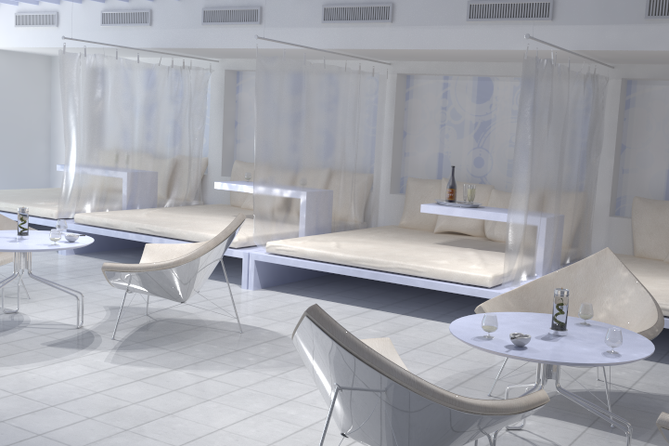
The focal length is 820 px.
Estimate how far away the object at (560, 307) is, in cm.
337.5
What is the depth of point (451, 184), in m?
6.687
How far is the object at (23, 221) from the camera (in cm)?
500.9
